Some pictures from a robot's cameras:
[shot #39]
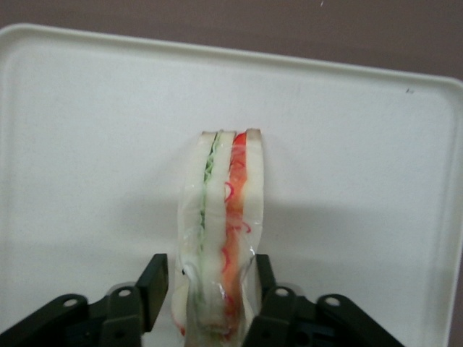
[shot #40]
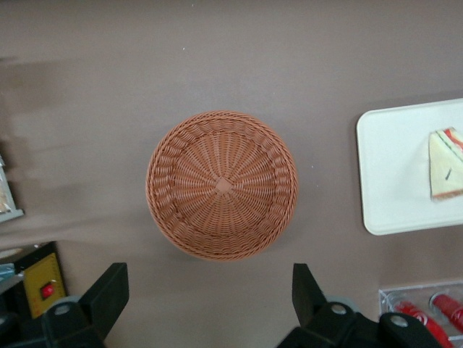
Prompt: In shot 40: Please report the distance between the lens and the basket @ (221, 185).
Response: Roughly 58.0 centimetres.

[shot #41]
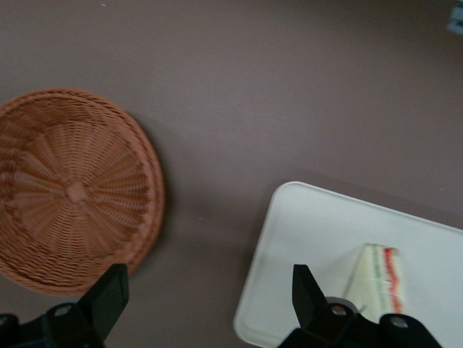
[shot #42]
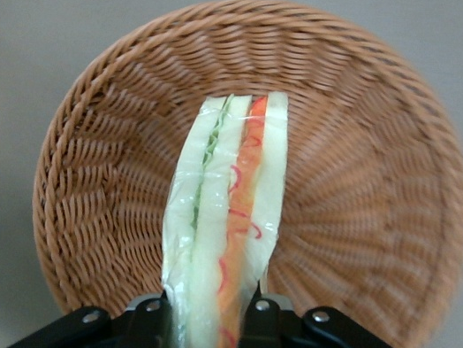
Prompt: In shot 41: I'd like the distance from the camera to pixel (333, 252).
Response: Roughly 43.0 centimetres.

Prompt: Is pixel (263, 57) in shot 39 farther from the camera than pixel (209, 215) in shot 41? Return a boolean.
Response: False

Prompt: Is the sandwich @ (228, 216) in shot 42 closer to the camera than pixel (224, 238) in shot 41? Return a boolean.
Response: True

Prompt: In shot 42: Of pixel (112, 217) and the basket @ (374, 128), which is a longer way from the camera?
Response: Pixel (112, 217).

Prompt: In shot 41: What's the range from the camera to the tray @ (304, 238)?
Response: Roughly 43.0 centimetres.

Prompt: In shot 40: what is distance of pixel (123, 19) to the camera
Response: Roughly 55.6 centimetres.

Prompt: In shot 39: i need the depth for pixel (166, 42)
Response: Roughly 21.0 centimetres.

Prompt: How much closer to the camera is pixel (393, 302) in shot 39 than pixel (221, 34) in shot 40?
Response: 32.9 centimetres.

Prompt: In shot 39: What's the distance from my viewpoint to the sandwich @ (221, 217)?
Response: Roughly 15.8 centimetres.

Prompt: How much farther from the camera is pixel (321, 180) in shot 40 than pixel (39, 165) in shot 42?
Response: 36.5 centimetres.

